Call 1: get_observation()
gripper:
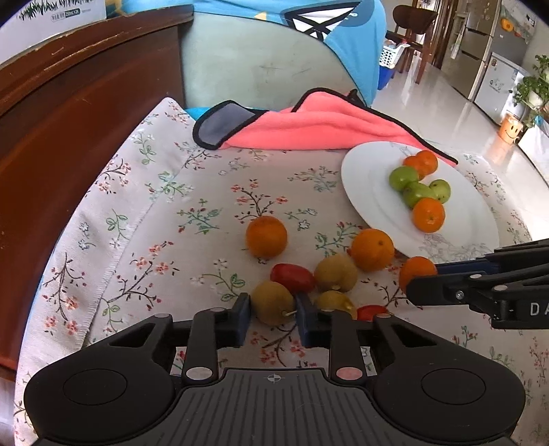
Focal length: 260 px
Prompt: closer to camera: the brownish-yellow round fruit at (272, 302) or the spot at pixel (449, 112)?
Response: the brownish-yellow round fruit at (272, 302)

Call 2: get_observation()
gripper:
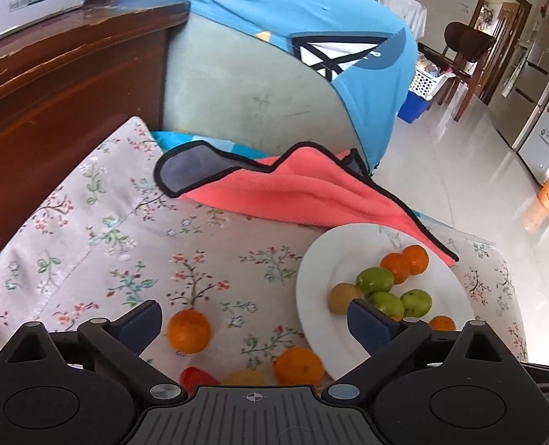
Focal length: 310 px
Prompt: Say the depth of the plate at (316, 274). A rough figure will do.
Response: 27 centimeters

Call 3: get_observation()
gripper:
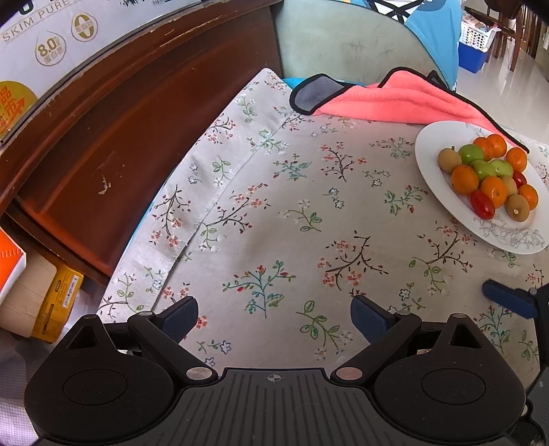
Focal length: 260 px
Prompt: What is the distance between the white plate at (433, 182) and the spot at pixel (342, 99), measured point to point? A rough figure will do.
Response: 16 centimeters

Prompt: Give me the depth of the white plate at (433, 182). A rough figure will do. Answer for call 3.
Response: 21 centimeters

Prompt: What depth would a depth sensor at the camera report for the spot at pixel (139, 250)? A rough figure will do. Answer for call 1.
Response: 19 centimeters

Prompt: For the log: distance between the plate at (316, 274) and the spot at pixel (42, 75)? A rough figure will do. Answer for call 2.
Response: 29 centimeters

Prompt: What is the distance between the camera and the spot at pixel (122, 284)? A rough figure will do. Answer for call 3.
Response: 20 centimeters

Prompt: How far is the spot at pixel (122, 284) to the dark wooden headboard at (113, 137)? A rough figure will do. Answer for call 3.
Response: 13 centimeters

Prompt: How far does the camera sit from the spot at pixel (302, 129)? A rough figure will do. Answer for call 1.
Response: 29 centimeters

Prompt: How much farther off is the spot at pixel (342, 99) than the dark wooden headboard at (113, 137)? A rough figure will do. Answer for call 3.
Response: 11 centimeters

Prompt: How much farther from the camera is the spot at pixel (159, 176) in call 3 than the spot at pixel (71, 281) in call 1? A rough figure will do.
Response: 10 centimeters

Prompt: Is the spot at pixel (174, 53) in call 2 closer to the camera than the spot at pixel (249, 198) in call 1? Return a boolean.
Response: false

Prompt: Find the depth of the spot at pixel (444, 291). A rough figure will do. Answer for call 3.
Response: 17 centimeters

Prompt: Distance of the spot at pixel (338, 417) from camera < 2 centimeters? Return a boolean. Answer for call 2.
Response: false

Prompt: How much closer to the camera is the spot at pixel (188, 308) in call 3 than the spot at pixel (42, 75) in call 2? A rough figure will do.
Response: 4 centimeters

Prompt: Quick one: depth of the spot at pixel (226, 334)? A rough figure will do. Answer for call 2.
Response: 22 centimeters

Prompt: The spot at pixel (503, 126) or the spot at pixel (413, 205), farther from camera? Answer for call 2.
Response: the spot at pixel (503, 126)

